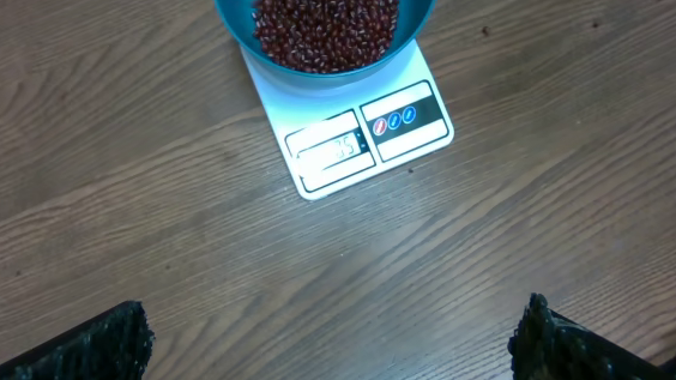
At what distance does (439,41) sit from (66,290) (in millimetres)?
423

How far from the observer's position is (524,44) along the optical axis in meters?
0.381

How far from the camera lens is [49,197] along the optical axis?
36.5 cm

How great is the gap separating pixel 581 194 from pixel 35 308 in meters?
0.517

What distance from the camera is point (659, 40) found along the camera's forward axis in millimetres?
381

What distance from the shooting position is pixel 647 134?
0.370m

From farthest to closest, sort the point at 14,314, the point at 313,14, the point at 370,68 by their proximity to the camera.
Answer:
the point at 14,314
the point at 313,14
the point at 370,68

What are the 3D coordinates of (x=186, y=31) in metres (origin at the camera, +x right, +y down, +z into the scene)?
(-0.151, -0.157, 0.384)

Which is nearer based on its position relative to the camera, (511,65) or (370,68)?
(370,68)

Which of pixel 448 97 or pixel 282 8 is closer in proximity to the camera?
pixel 282 8

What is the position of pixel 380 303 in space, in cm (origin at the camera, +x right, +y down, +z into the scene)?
(3.8, 10.3, 35.3)

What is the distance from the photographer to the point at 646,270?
35.5cm

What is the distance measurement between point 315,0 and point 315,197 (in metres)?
0.170

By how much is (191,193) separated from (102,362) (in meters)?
0.302

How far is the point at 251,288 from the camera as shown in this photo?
35.5 centimetres

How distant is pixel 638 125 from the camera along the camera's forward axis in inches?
14.60

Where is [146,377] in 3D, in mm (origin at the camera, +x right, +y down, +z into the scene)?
(-170, 167, 346)

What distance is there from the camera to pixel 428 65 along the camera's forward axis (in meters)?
0.379

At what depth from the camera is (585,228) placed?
360 millimetres

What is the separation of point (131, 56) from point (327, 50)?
204mm

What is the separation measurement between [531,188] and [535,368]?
30.7 centimetres

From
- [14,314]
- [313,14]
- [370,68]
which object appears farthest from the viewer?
[14,314]
